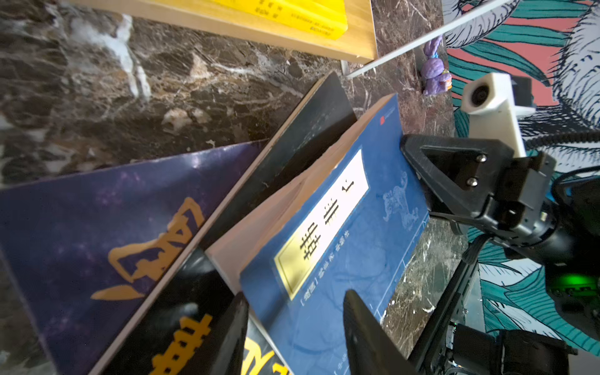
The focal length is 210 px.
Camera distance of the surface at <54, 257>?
6.9cm.
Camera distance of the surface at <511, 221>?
16.7cm.
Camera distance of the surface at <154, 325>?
8.3cm.
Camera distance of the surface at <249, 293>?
8.9cm.
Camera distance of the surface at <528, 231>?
16.2cm.
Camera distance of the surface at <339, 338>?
12.6cm.
